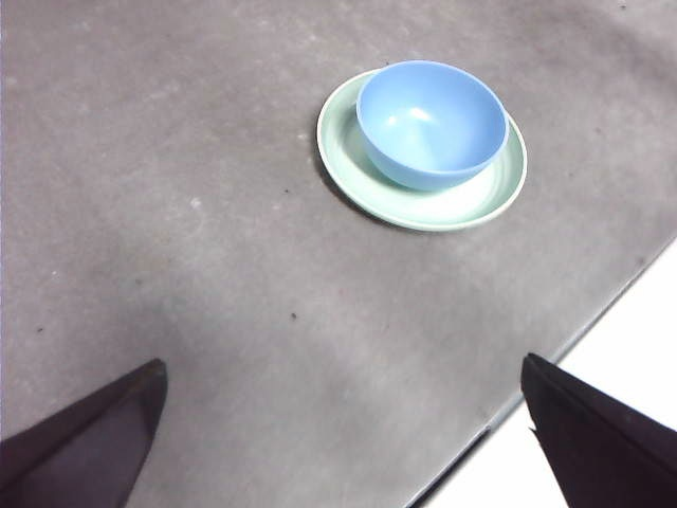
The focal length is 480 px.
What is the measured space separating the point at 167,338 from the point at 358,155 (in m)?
0.236

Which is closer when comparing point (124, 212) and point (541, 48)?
point (124, 212)

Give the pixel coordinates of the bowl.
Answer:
(431, 123)

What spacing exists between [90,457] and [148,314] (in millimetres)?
290

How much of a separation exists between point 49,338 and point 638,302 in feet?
1.549

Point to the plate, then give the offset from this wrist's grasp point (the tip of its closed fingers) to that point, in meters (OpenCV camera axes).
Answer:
(467, 205), offset (0.111, -0.075, 0.324)

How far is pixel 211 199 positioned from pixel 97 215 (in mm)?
91

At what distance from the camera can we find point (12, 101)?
45.2 cm

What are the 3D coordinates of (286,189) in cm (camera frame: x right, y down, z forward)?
(-5.5, -5.8, 43.4)

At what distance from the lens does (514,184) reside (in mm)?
439

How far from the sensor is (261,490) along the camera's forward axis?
314 mm

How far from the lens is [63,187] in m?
0.411

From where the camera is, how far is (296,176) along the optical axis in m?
0.444

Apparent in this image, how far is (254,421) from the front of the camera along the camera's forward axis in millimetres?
334

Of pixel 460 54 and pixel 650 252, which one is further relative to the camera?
pixel 460 54

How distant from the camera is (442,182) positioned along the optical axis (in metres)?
0.407

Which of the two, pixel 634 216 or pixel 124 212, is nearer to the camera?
pixel 124 212

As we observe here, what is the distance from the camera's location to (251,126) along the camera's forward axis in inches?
18.44

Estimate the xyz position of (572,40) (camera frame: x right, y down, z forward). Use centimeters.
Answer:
(28.0, -26.5, 59.7)
